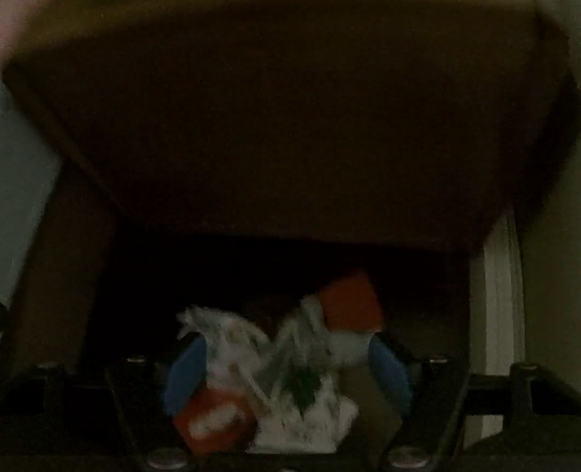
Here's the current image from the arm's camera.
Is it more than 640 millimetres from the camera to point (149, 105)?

no

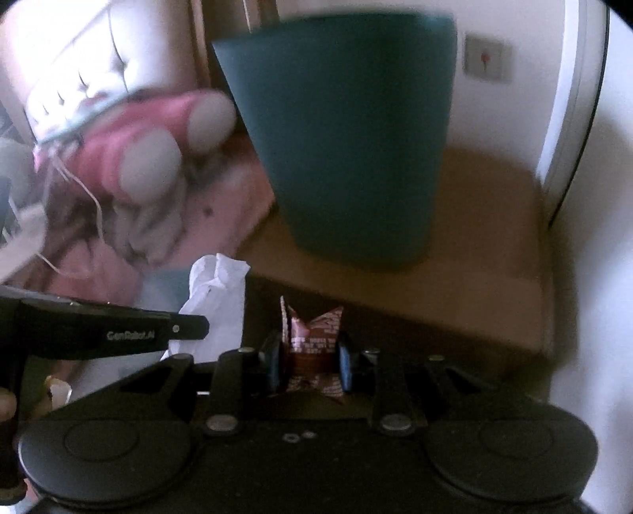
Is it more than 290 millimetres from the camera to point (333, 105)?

no

